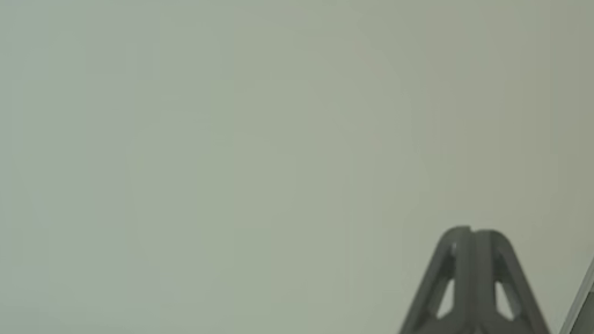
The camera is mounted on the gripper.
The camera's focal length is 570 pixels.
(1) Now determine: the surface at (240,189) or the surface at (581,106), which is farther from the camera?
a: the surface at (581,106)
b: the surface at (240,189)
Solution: b
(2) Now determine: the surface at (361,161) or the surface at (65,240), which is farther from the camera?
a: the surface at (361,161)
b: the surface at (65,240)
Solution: b
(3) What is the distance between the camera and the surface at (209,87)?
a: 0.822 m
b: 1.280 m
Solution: a
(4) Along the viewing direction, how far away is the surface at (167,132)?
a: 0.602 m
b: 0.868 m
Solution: b
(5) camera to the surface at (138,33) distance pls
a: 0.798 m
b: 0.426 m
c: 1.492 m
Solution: a
